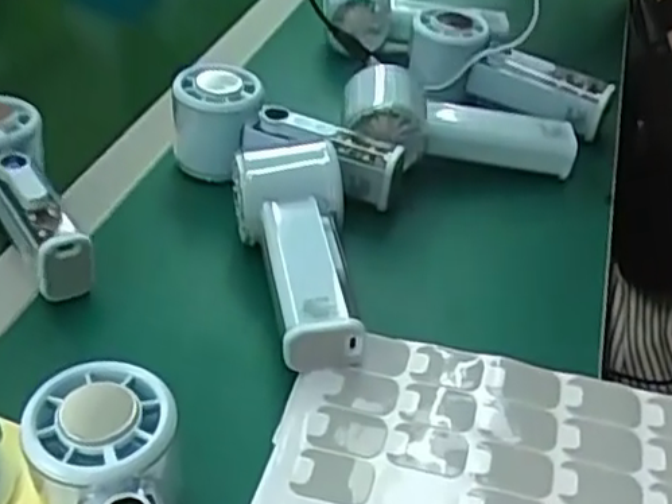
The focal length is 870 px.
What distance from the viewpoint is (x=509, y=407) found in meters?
0.41

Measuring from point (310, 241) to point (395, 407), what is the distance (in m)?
0.10

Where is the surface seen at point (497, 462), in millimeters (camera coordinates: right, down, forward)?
(71, 93, 384)

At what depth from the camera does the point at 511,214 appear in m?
0.58

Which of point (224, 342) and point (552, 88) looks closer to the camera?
point (224, 342)

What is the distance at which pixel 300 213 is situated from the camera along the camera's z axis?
0.47 meters

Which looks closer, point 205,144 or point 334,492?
point 334,492

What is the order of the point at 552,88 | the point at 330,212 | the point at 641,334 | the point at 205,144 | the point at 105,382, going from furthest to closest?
the point at 641,334, the point at 552,88, the point at 205,144, the point at 330,212, the point at 105,382

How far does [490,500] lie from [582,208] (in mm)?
275

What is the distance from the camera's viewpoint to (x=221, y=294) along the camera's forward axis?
51.2cm

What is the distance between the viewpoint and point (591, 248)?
60.2 cm

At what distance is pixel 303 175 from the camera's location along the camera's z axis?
481mm

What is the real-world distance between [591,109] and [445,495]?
0.34 meters

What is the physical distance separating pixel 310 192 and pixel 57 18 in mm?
1156

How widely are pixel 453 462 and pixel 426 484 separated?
1.7 cm

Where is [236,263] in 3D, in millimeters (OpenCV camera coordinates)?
(-61, 7, 528)

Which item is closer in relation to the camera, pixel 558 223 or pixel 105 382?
pixel 105 382

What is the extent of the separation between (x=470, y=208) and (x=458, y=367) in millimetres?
162

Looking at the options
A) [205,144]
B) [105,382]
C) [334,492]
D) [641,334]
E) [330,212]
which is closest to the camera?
[105,382]

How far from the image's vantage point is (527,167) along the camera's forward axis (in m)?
0.57

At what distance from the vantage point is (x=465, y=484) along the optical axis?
1.231 feet

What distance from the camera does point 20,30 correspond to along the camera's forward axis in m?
1.58

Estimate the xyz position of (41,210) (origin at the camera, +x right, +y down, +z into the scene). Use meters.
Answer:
(-0.163, -0.023, 0.473)
